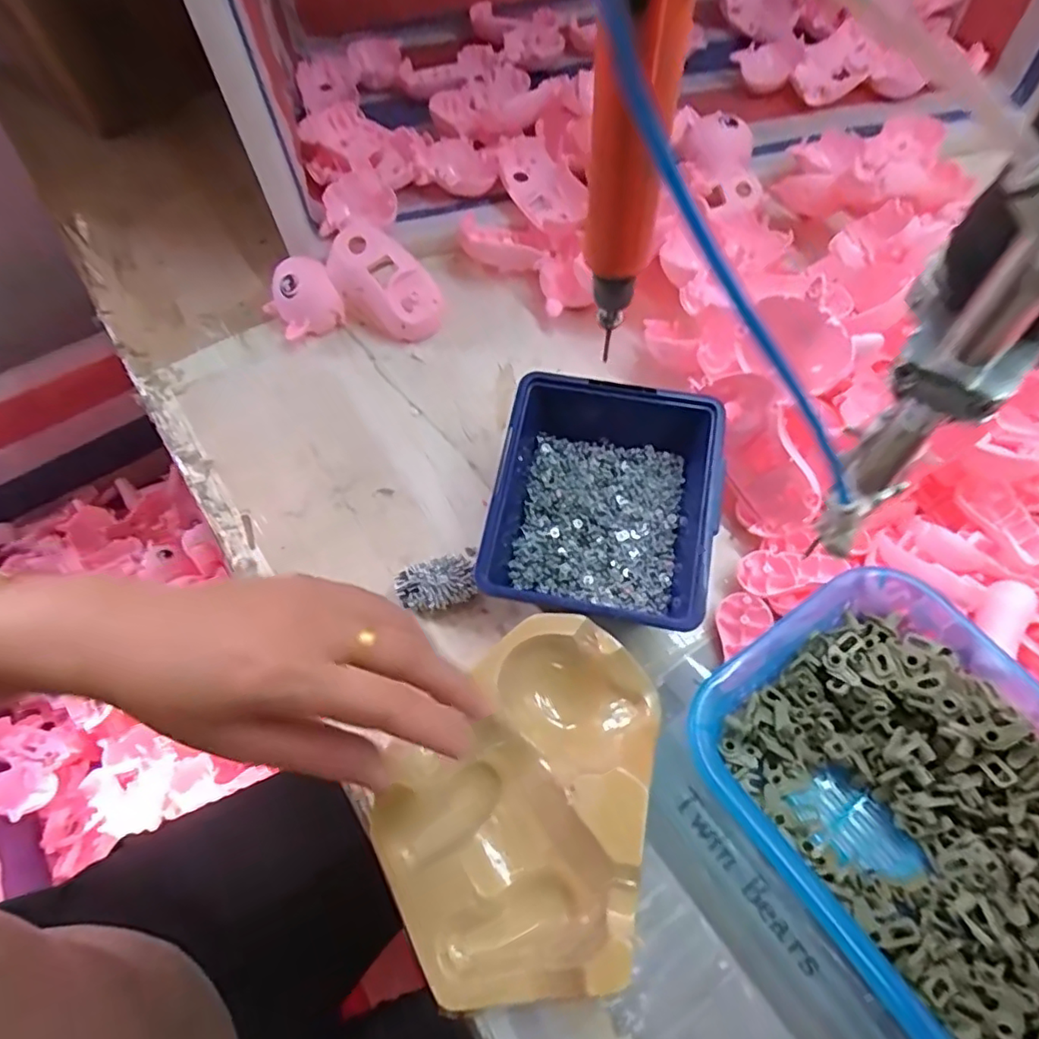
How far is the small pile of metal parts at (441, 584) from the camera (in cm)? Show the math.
Edges: (394, 594), (474, 572)
Actual size ~ 5.8 cm
Apparent size = sqrt((474 - 394)**2 + (594 - 572)**2) = 83 px
Focal length ~ 600 px
Depth = focal length * actual size / apparent size = 600 * 5.8 / 83 = 41.9 cm
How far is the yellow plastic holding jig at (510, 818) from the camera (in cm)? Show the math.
Edges: (525, 619), (523, 1004)
Actual size ~ 21.4 cm
Apparent size = sqrt((525 - 523)**2 + (1004 - 619)**2) = 385 px
Depth = focal length * actual size / apparent size = 600 * 21.4 / 385 = 33.4 cm
